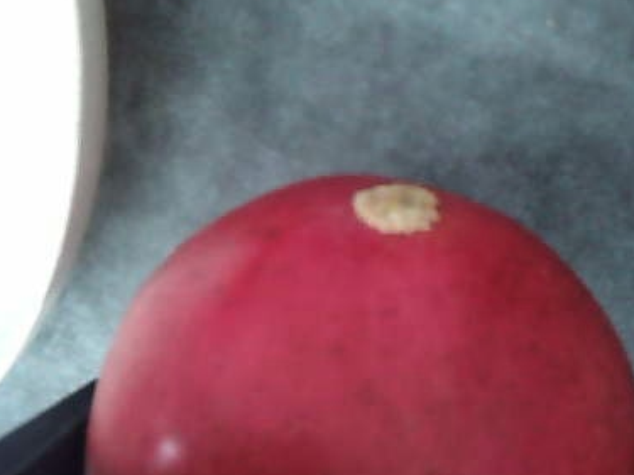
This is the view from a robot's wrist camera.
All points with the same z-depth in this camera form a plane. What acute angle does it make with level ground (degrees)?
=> 27
